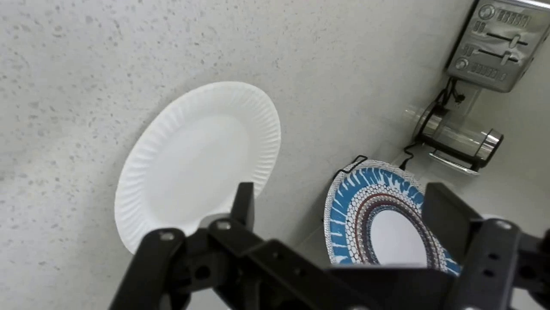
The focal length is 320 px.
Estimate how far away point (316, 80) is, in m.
0.447
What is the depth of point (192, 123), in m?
0.307
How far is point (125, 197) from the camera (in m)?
0.284
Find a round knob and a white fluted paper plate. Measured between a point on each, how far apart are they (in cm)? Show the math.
Round knob: pixel (486, 13), depth ≈ 86.0 cm
White fluted paper plate: pixel (205, 149), depth ≈ 34.1 cm
Offset in the image plane ≈ 75.0 cm
Depth offset = 86.0 − 34.1 = 51.9 cm
Straight-line distance = √(offset in the image plane² + depth offset²) = √(75.0² + 51.9²) = 91.2 cm
